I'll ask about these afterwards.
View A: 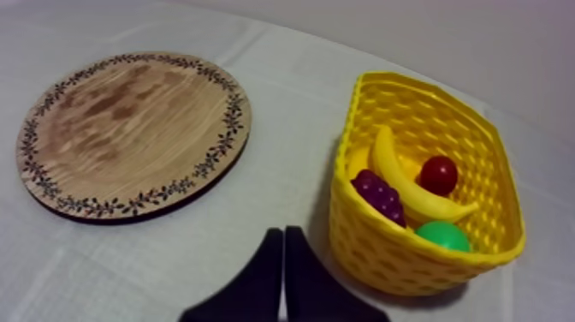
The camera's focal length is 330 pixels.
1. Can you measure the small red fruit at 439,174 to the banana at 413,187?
1.7 inches
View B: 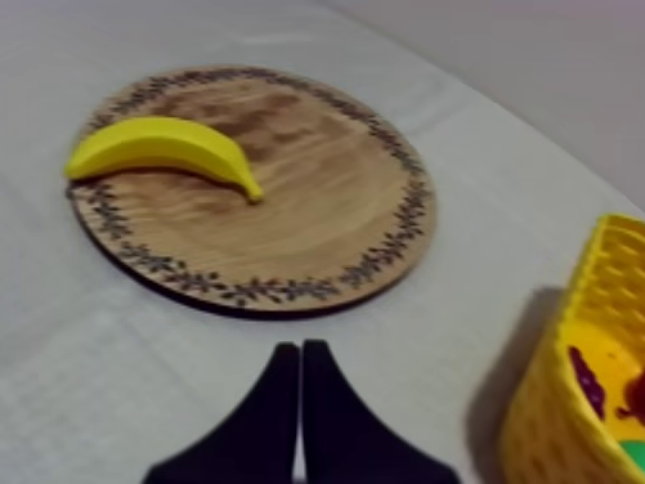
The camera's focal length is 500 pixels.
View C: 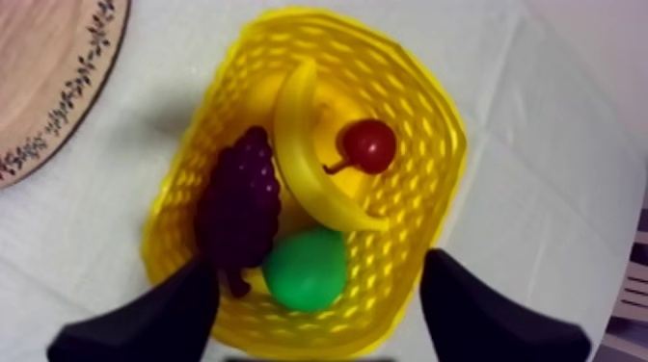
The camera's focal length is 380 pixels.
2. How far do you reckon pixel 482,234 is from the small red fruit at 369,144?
7.3 inches
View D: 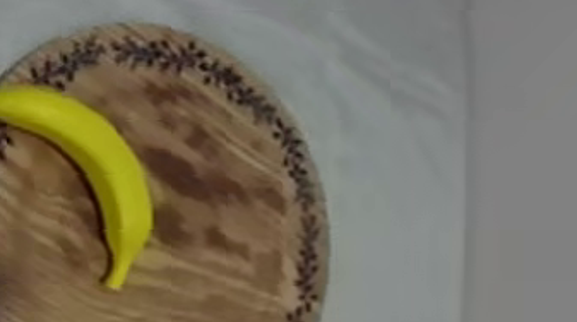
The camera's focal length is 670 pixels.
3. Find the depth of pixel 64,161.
16.0 inches
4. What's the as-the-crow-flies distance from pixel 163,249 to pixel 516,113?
16.7 inches
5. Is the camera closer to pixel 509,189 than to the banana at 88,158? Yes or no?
No
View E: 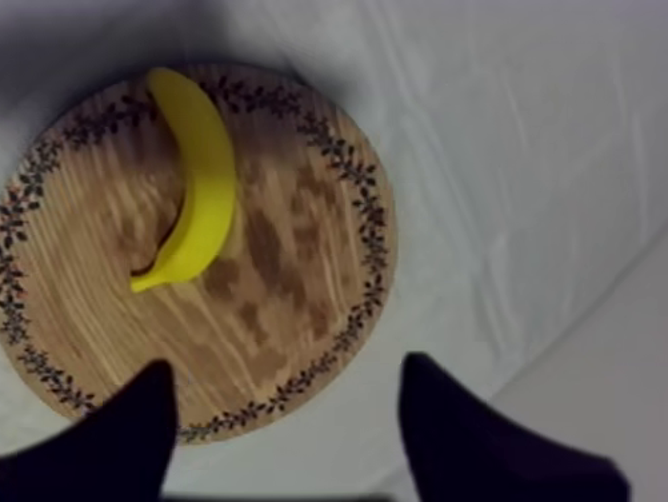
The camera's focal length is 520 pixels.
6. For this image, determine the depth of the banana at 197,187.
11.3 inches
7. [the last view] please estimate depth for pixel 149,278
12.6 inches
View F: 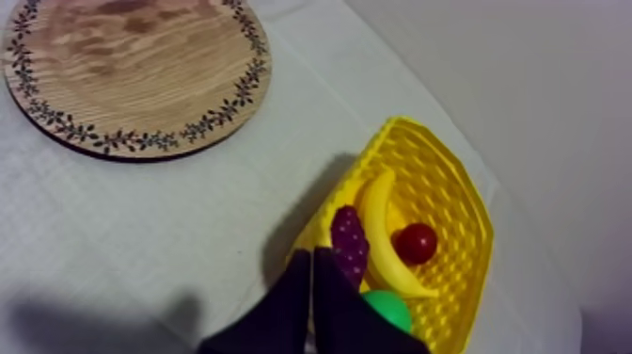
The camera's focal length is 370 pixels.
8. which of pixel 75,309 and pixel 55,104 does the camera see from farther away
Pixel 55,104
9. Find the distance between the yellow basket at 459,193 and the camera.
15.1 inches
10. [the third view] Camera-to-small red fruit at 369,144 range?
11.7 inches
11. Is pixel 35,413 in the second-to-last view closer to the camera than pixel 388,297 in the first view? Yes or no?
No
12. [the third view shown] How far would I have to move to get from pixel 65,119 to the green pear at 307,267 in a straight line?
8.9 inches
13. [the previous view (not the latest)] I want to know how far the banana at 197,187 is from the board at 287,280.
4.8 inches
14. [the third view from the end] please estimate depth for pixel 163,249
17.5 inches
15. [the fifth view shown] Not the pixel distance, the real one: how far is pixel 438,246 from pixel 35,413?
14.2 inches
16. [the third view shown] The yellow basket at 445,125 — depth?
10.4 inches
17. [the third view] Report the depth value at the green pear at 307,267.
10.4 inches
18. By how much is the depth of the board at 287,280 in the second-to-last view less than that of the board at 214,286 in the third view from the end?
3.2 inches
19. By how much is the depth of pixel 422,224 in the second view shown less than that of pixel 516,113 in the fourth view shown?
11.7 inches
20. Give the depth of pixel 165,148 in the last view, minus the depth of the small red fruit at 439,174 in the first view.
-2.4 inches
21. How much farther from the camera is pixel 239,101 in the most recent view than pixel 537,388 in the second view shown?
4.6 inches
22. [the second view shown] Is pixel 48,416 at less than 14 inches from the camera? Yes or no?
Yes
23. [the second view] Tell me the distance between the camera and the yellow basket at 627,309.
14.1 inches
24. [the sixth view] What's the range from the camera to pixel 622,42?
15.9 inches
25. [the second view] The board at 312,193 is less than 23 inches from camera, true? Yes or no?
Yes
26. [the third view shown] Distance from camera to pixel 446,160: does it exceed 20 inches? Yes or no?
No
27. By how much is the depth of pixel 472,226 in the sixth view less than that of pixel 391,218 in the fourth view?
8.9 inches
